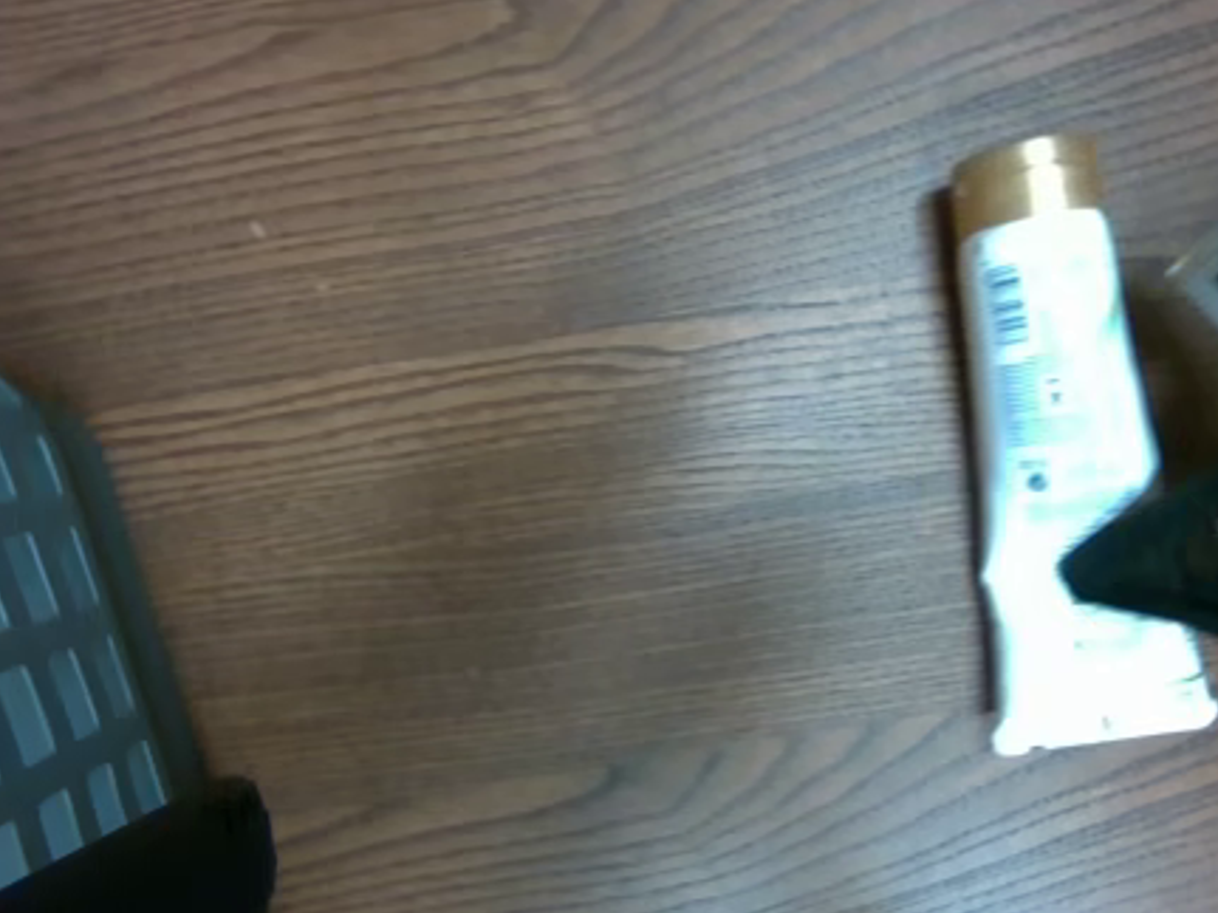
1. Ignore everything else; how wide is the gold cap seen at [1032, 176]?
It's about 2.4cm across.
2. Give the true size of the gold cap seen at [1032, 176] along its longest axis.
Approximately 4.7cm.
